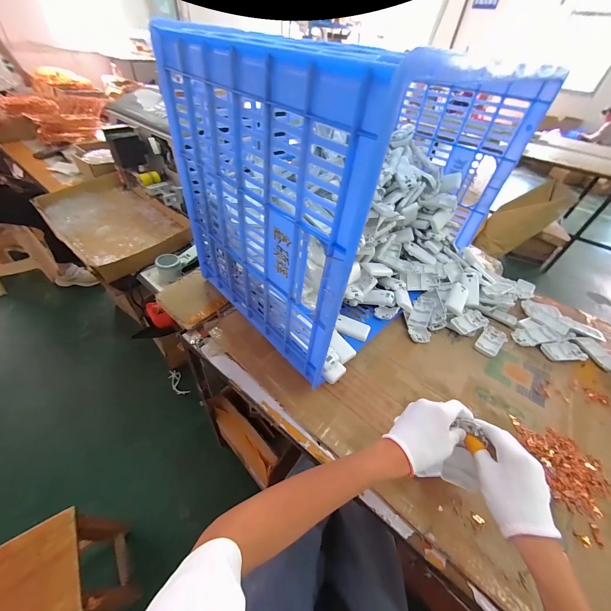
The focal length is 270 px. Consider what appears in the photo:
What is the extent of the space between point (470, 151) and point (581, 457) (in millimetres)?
680

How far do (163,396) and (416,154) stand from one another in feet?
4.432

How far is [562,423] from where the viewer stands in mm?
493

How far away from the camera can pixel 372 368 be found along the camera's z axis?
55.4 cm

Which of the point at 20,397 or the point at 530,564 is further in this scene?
the point at 20,397

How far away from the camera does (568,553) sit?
0.371 m

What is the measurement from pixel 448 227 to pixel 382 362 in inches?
16.96

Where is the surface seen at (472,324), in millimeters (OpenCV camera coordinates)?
(401, 45, 639)

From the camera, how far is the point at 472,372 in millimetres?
571

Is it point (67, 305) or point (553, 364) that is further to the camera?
point (67, 305)

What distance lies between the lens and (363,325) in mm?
580

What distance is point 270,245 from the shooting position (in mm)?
413

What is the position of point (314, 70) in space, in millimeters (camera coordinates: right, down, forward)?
(8, -210, 238)

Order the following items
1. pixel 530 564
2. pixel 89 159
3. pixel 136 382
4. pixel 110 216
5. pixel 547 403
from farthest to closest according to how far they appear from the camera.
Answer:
pixel 136 382, pixel 89 159, pixel 110 216, pixel 547 403, pixel 530 564

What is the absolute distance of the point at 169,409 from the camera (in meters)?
1.208

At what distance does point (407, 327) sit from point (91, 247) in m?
0.906

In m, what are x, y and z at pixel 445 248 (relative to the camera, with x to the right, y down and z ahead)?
(0.388, -0.157, 0.739)

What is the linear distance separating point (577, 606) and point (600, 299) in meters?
2.133

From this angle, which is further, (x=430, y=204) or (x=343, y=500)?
(x=430, y=204)

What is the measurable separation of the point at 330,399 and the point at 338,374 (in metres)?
0.053

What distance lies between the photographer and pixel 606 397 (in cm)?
53.6

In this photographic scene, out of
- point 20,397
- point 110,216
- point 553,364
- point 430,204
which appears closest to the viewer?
point 553,364

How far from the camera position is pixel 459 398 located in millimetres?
522
